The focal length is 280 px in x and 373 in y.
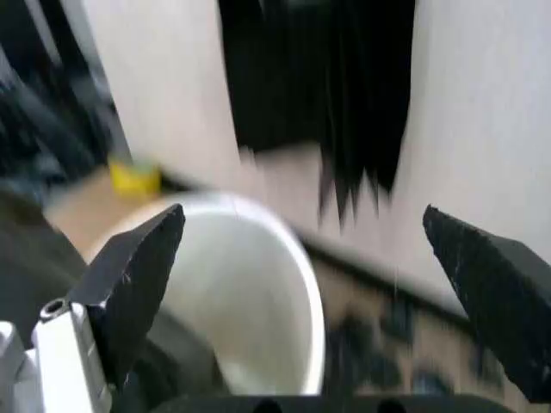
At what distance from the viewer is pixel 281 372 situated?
0.386 metres

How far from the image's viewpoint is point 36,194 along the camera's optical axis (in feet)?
2.642

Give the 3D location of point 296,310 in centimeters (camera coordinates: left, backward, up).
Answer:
(-2.7, -30.9, -8.4)

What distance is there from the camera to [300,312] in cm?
29.8

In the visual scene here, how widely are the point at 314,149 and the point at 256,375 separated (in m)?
0.294

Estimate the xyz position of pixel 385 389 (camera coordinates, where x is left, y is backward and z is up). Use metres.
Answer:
(-0.183, -0.448, -0.219)

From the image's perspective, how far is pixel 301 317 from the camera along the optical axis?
0.956 ft

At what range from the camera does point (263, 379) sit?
1.377ft

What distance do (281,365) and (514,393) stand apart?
36.9 cm

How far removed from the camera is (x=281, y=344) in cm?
37.6

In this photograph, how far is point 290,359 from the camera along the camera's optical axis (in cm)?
35.7

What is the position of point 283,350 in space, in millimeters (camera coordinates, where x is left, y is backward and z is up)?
(-15, -374, -143)

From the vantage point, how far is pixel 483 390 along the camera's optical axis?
0.431m

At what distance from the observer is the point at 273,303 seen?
0.364 meters
